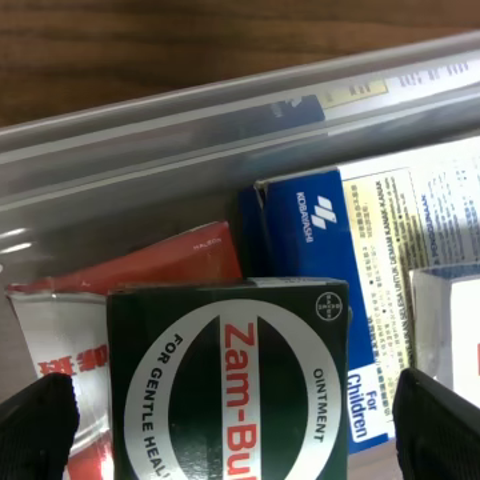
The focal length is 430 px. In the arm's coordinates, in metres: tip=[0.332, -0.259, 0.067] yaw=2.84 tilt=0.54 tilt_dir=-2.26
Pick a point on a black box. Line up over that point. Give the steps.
Black box: pixel (228, 351)
Going straight down, the gripper lands at: (208, 375)
Offset right in the picture ≈ 0.005 m
Offset up in the picture ≈ 0.006 m
Picture right, in the arm's axes = (cos(yaw), sin(yaw)) = (cos(2.84), sin(2.84)) = (-0.955, 0.297)
Picture up, in the arm's axes = (-sin(yaw), cos(yaw)) = (-0.297, -0.955)
Move = offset right × picture right + offset up × picture up = 0.005 × (-0.955, 0.297) + 0.006 × (-0.297, -0.955) = (-0.007, -0.004) m
New position = tip + move = (0.332, -0.259) + (-0.007, -0.004) = (0.325, -0.263) m
Distance to move = √((-0.007)² + (-0.004)²) = 0.008 m
Lined up already (within 0.02 m)? 0.008 < 0.02, so yes
